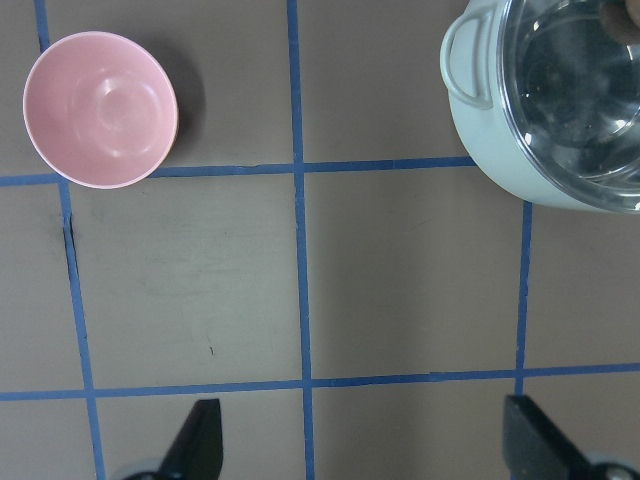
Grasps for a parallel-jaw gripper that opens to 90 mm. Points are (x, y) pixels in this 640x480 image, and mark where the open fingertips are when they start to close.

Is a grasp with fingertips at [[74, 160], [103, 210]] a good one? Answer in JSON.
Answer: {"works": false, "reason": "finger_hits_object"}

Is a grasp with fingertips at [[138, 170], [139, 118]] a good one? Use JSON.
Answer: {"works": false, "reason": "too_narrow"}

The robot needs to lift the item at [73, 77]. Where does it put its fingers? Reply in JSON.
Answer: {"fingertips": [[18, 96], [109, 108]]}

